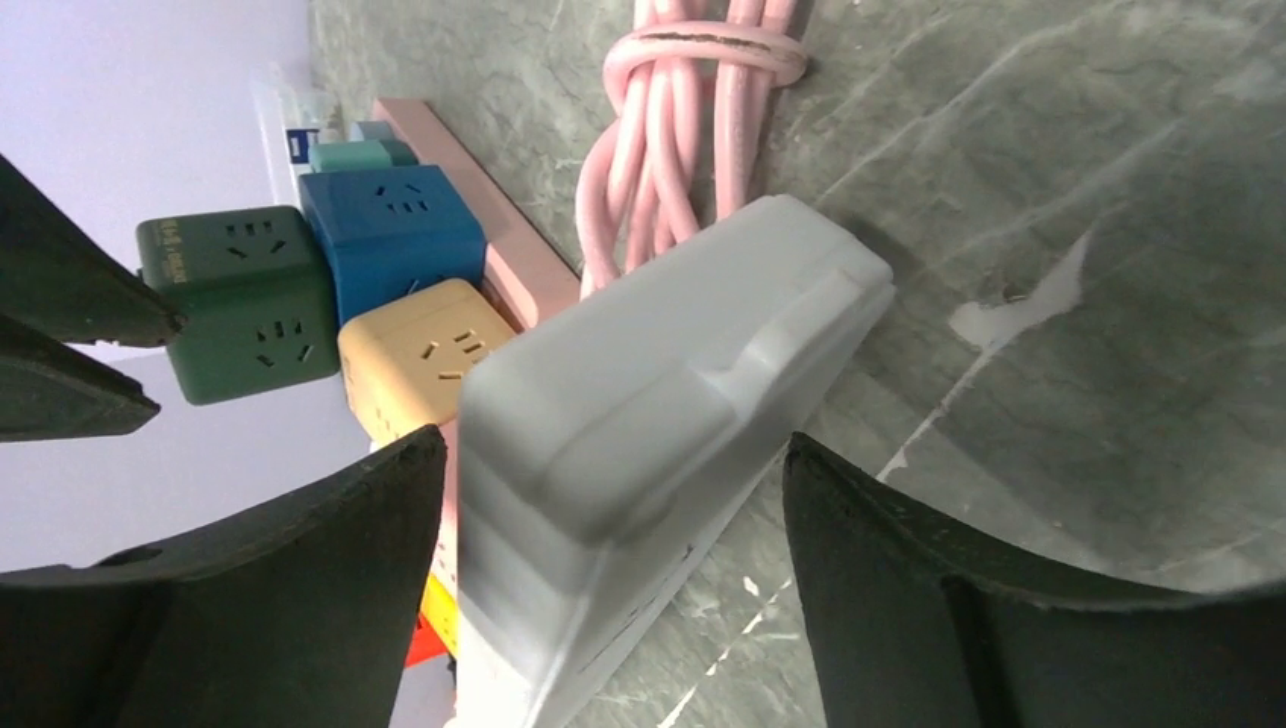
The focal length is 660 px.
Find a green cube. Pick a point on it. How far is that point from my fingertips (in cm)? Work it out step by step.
Where the fingertips would meet: pixel (614, 445), depth ≈ 14.9 cm
Green cube: pixel (234, 264), depth ≈ 23.7 cm
Ahead = object depth − fingertip depth = 23.7 − 14.9 = 8.8 cm
Right of the fingertips ≈ -14.2 cm
Down from the fingertips ≈ -5.5 cm
Distance = √(ahead² + right² + down²) = √(8.8² + (-14.2)² + (-5.5)²) = 17.6 cm
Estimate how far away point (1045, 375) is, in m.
0.131
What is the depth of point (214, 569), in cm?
7.1
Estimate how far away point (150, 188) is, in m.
0.618
